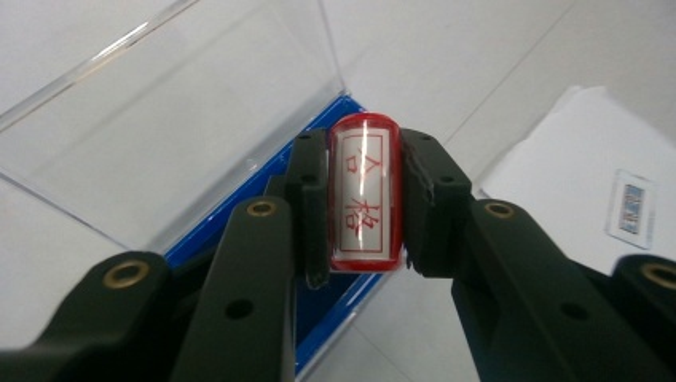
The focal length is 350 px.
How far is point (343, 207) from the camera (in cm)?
10.3
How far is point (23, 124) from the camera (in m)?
0.199
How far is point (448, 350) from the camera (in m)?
0.169
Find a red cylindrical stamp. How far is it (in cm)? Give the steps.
Pixel: (364, 171)
Endpoints: (365, 113), (365, 271)
Apparent span = 271 − 113 = 158 px
Physical span ≈ 4.8 cm
Distance = focal length × physical span / apparent span = 350 × 4.8 / 158 = 10.6 cm
